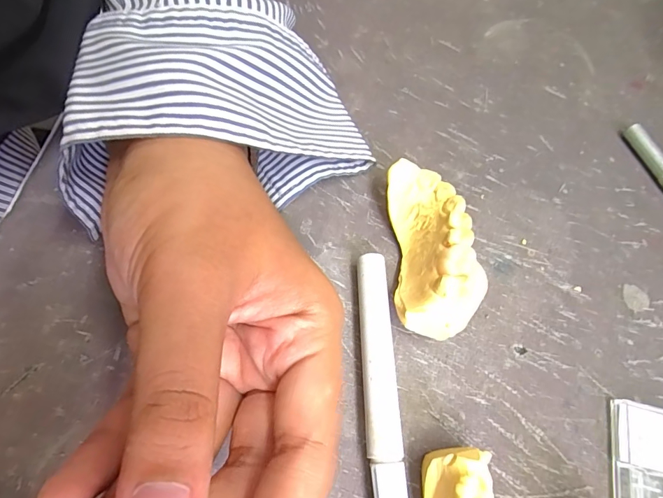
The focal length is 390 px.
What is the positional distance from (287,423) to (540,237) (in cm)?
13.6

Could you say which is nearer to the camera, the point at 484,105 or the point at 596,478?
the point at 596,478

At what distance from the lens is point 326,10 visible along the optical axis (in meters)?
0.233

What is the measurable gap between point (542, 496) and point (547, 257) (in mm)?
90

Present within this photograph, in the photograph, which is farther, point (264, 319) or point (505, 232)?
point (505, 232)

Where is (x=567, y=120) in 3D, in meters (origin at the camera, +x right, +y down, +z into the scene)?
(0.122, -0.066, 0.202)

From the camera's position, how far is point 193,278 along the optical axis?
0.091 metres

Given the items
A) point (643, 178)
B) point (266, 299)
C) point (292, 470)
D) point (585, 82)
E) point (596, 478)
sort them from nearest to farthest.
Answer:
point (292, 470) → point (266, 299) → point (596, 478) → point (643, 178) → point (585, 82)

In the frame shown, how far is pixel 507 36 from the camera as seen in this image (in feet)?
0.741

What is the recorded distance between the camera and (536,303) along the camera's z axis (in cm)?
16.0

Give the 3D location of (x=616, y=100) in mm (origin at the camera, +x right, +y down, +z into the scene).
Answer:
(150, -78, 206)

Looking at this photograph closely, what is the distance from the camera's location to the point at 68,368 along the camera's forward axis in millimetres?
148

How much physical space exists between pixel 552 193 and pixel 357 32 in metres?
0.139

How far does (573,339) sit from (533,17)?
19.0cm

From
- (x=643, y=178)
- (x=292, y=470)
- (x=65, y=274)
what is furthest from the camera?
(x=643, y=178)

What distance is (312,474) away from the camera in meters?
0.089

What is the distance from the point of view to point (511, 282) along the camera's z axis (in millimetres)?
163

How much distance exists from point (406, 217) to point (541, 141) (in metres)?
0.088

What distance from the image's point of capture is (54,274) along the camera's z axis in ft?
0.536

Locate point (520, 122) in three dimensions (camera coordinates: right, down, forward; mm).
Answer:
(96, -64, 199)

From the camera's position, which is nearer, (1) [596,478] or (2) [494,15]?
(1) [596,478]

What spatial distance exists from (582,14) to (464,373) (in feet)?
0.766

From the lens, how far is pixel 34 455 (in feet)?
0.447
